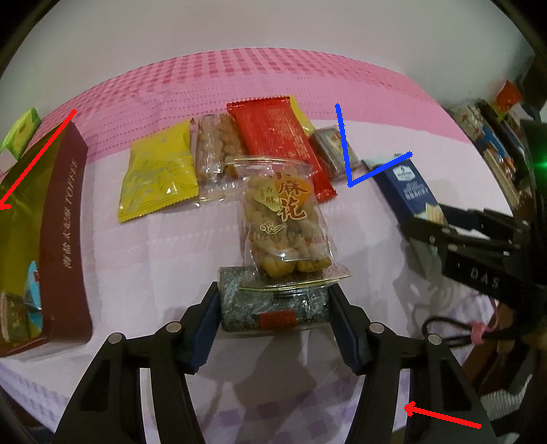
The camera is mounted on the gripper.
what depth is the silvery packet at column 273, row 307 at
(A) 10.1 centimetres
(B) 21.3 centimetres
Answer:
(A)
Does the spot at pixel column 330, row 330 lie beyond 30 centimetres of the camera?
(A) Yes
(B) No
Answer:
(B)
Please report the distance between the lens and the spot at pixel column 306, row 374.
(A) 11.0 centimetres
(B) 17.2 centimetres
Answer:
(A)
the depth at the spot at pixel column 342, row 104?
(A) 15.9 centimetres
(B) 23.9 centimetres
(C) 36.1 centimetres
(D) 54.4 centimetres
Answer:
(B)
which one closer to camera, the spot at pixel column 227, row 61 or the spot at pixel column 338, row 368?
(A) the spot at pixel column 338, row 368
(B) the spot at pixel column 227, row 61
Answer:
(A)
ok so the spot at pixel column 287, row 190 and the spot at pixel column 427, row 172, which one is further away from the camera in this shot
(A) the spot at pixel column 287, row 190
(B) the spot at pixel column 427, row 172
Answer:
(B)
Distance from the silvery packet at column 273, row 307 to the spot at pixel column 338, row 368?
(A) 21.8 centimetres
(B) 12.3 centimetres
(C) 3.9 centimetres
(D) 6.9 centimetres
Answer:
(D)
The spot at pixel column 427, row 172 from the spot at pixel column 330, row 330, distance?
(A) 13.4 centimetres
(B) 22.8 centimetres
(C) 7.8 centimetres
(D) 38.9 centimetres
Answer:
(B)
